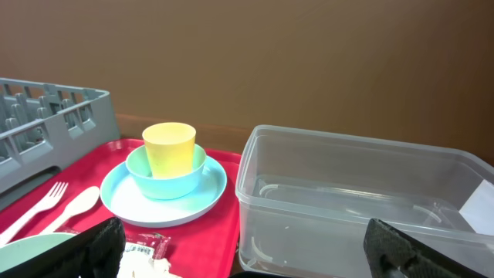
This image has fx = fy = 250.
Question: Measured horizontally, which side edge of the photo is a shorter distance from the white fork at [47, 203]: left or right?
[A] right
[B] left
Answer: [B]

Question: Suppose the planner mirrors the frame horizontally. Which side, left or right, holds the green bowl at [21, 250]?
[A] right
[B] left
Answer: [A]

